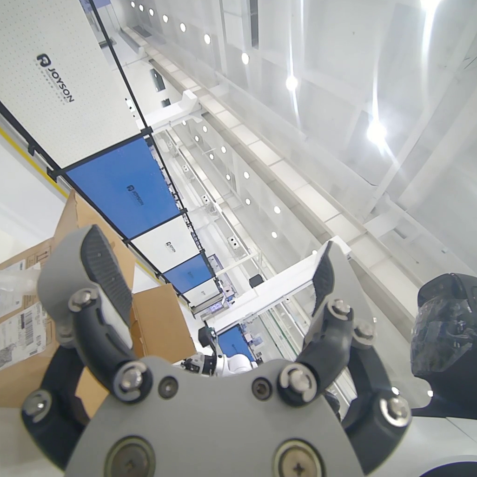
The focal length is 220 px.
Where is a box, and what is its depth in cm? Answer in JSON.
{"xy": [1, 379], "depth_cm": 29.1}
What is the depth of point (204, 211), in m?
7.29
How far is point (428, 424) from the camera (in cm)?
30.6
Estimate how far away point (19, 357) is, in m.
0.30
